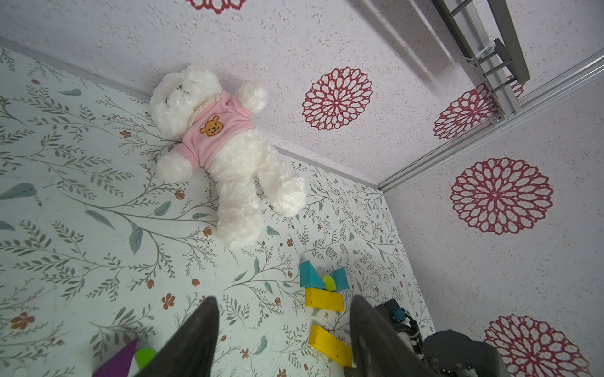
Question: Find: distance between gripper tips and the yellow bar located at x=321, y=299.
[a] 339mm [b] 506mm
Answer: [a]

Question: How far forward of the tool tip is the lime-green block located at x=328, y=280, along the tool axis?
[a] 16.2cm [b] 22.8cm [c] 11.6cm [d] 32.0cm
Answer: [b]

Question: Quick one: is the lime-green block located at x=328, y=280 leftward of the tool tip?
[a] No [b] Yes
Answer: [a]

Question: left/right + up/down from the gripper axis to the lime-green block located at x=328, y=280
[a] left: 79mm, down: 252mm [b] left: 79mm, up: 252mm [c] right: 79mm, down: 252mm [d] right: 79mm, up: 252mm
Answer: [c]

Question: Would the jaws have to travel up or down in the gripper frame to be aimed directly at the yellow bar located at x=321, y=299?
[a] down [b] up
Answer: [a]

